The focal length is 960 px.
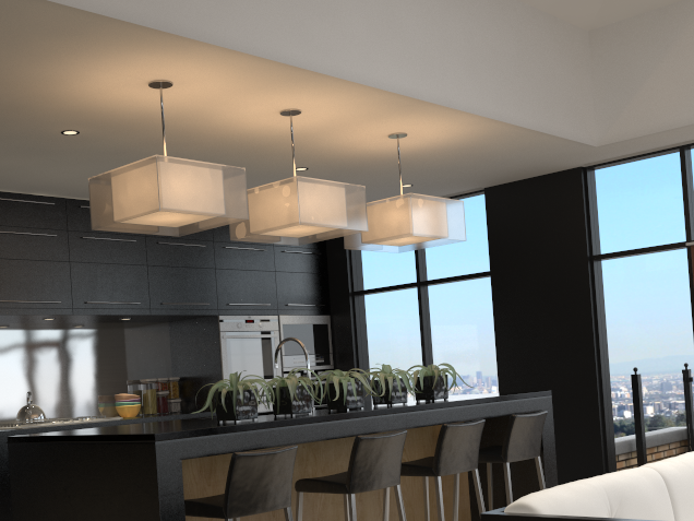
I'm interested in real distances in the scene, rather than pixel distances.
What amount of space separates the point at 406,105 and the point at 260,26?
48.5 inches

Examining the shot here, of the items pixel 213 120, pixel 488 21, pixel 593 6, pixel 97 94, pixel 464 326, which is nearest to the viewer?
pixel 97 94

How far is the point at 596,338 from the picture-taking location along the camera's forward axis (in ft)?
24.6

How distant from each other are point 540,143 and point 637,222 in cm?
120

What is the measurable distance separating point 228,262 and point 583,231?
2966mm

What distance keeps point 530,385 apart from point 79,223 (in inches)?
149

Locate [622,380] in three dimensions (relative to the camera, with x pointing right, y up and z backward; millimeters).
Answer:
(2103, -919, -7390)

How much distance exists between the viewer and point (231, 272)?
838cm

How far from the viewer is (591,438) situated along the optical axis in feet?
24.3

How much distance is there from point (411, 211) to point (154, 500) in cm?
261

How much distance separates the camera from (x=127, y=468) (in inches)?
153

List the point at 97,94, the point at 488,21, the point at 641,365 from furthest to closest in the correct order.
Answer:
the point at 641,365
the point at 488,21
the point at 97,94

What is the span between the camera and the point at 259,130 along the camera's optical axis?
5.81 metres

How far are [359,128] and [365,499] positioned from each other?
222cm

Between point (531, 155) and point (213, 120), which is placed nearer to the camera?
point (213, 120)

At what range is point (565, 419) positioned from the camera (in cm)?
757

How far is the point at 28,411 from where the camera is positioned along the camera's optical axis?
22.6 ft

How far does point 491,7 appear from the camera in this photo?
20.1 ft

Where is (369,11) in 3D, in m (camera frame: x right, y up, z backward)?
(0.11, 1.29, -5.21)

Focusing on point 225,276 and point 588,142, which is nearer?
point 588,142

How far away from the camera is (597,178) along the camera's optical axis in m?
7.63

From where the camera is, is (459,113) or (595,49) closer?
(459,113)

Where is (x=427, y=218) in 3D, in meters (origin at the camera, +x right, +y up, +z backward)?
(0.48, 0.24, -5.85)
